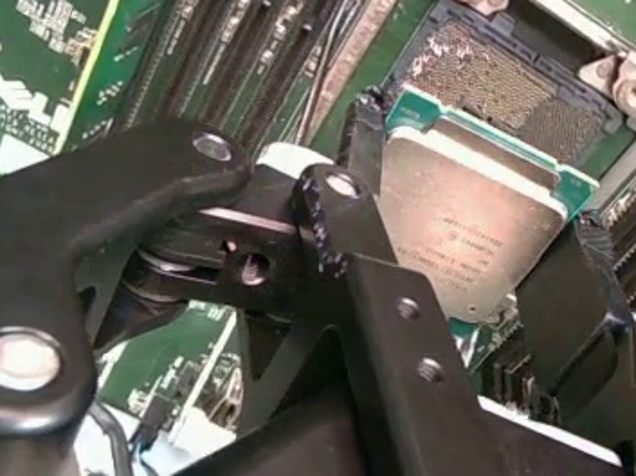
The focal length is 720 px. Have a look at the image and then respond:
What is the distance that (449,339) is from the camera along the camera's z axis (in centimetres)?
8.4

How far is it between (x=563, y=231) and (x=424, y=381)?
0.081 metres

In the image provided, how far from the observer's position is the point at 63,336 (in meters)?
0.068

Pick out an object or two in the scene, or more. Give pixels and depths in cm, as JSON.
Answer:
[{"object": "cpu", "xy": [465, 238], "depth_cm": 14.8}]

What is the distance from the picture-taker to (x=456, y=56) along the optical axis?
159mm

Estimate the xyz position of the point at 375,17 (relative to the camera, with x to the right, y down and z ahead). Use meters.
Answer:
(0.013, -0.050, 0.159)

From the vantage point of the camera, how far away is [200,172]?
0.335ft

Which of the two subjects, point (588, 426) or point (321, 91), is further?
point (321, 91)

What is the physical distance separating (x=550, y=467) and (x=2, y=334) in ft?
0.197

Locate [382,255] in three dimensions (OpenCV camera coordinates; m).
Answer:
(0.009, 0.002, 0.099)

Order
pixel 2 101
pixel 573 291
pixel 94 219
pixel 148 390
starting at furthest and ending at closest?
pixel 148 390
pixel 2 101
pixel 573 291
pixel 94 219

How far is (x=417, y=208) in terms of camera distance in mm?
144

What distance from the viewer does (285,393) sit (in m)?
0.095

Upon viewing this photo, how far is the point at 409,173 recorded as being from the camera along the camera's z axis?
140mm

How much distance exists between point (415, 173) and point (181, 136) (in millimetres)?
50

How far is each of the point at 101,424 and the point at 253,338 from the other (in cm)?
14.0

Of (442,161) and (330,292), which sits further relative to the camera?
(442,161)

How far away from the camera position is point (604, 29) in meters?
0.152
